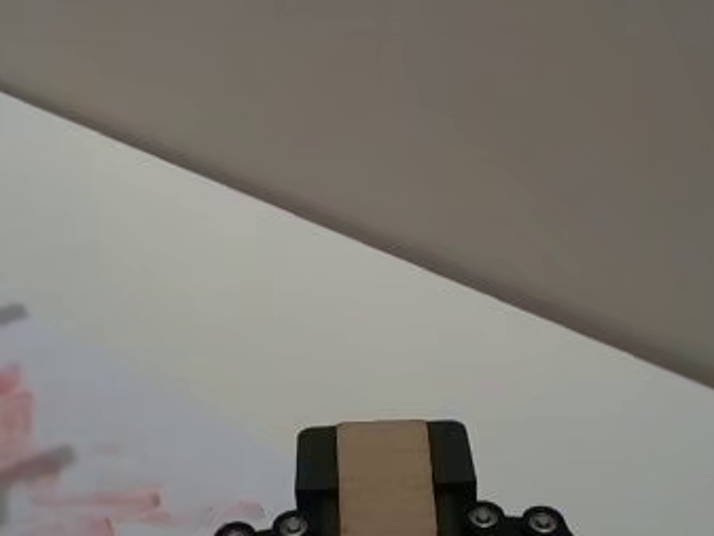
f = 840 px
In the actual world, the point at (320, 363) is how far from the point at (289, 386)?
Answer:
0.7 inches
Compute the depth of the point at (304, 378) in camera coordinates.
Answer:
13.7 inches
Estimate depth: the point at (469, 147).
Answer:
14.4 inches
